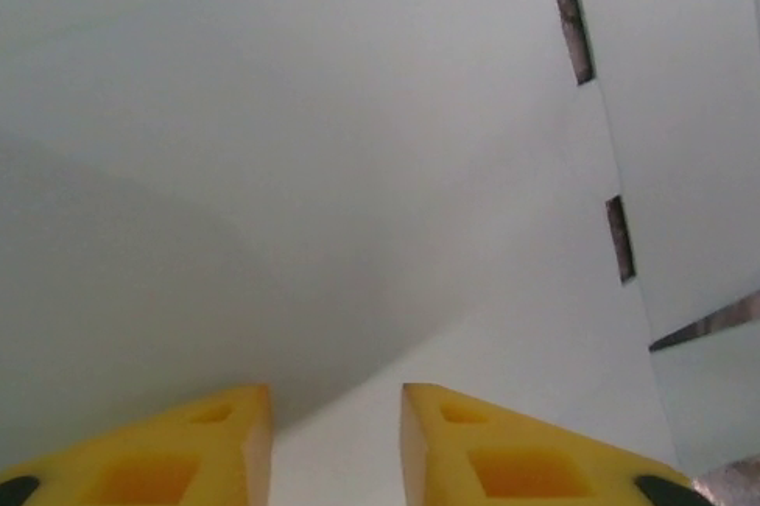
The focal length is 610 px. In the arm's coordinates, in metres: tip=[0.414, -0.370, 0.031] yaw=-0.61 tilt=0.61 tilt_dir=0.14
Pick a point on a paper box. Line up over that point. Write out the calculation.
Paper box: at (287, 128)
Where the gripper would land: (309, 400)
Offset right in the picture ≈ -0.004 m
Offset up in the picture ≈ 0.045 m
Picture right, in the arm's axes = (cos(yaw), sin(yaw)) = (cos(-0.61), sin(-0.61)) = (0.820, -0.573)
Picture up, in the arm's axes = (-sin(yaw), cos(yaw)) = (0.573, 0.820)
Move = offset right × picture right + offset up × picture up = -0.004 × (0.820, -0.573) + 0.045 × (0.573, 0.820) = (0.023, 0.039) m
Target = tip + move = (0.414, -0.370) + (0.023, 0.039) = (0.437, -0.331) m
Distance to move = √(0.023² + 0.039²) = 0.045 m
Lined up before moving (within 0.02 m)? 0.045 ≥ 0.02, so no
